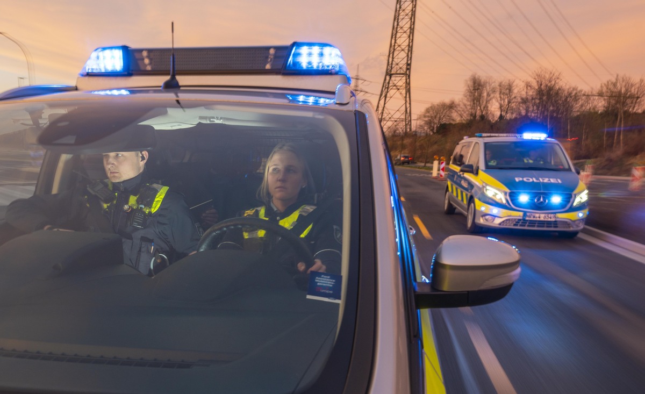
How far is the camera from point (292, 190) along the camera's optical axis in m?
2.20

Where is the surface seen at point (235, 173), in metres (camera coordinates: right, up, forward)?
(-0.35, 0.10, 2.22)

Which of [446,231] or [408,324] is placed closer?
[408,324]

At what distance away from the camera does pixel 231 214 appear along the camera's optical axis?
208 cm

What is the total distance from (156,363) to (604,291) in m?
5.65

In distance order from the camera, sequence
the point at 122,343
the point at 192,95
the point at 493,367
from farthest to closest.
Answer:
the point at 493,367, the point at 192,95, the point at 122,343

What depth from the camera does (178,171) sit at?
2.28 meters

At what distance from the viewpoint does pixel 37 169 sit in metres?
2.77

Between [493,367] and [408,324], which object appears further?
[493,367]

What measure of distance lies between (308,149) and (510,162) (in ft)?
29.2

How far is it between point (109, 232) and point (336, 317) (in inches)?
39.5

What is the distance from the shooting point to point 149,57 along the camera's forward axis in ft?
9.96

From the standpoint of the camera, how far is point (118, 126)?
6.90 feet

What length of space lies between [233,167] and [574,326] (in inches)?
142

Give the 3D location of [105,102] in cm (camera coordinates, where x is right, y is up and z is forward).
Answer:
(-83, 36, 209)

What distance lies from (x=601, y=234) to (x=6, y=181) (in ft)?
32.1

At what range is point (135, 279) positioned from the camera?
1.72 m

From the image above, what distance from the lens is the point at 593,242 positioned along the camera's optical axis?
906 centimetres

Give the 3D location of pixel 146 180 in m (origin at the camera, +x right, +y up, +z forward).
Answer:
(-0.75, 0.07, 2.33)

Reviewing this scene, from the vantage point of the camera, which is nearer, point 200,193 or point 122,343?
point 122,343

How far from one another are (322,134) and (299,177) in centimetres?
21

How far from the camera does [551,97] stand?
2522 inches

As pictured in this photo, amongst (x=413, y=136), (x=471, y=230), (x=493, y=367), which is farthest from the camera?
(x=413, y=136)
